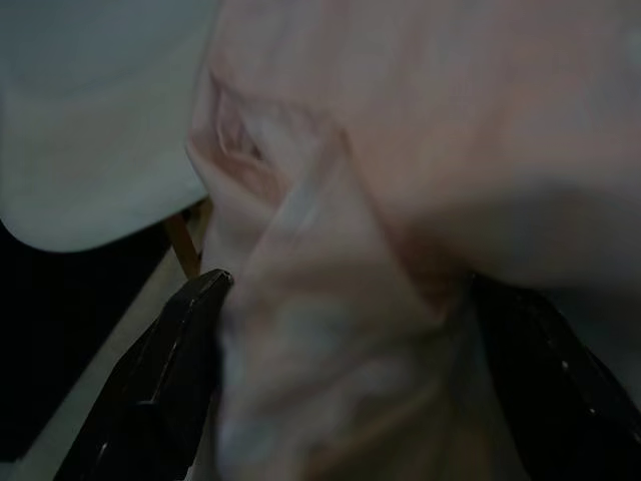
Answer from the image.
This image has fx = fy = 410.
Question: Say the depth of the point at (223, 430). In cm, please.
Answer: 8.5 centimeters.

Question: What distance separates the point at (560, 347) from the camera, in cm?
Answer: 7.0 centimeters.

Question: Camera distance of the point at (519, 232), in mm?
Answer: 71 millimeters.

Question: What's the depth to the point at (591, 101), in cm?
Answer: 6.6 centimeters.

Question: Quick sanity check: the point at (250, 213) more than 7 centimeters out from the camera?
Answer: Yes.

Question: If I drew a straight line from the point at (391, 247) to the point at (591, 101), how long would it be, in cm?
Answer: 4.1 centimeters.

